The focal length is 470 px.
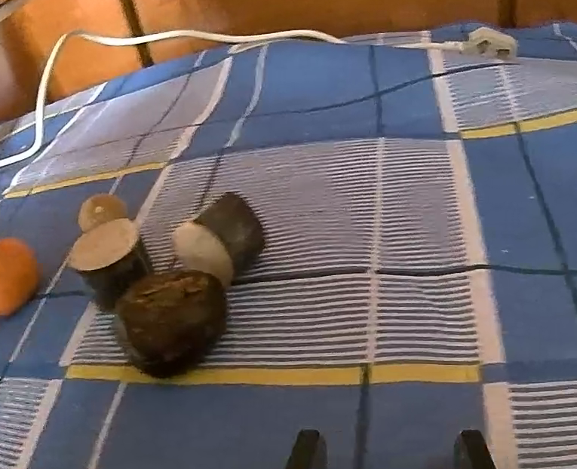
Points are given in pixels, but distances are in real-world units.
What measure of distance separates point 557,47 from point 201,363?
377 mm

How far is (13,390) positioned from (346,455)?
0.16 m

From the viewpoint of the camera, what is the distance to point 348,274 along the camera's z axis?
0.18 m

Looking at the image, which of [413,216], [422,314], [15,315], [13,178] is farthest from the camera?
[13,178]

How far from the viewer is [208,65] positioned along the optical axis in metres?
0.41

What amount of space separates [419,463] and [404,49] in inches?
10.39

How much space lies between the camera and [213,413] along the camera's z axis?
14.5cm

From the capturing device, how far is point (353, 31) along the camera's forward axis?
17.38 inches

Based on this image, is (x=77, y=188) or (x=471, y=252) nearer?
(x=471, y=252)

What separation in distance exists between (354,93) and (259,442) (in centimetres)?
23.3

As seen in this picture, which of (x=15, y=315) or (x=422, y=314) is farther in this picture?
(x=15, y=315)

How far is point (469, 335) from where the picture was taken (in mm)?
144

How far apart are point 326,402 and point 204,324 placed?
0.162 feet

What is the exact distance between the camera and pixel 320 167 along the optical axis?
0.810ft

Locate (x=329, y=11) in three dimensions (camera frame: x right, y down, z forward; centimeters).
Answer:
(3.1, -22.8, 43.3)

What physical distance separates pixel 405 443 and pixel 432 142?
17.2 centimetres

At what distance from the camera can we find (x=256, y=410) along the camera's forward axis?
0.467 feet

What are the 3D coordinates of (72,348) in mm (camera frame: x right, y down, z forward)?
(-99, 46, 189)

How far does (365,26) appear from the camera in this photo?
43.6cm

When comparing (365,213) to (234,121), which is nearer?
(365,213)

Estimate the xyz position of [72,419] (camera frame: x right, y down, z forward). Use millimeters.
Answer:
(-88, 66, 157)

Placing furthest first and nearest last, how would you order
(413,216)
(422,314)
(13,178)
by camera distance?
1. (13,178)
2. (413,216)
3. (422,314)

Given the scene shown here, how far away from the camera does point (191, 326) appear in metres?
0.15
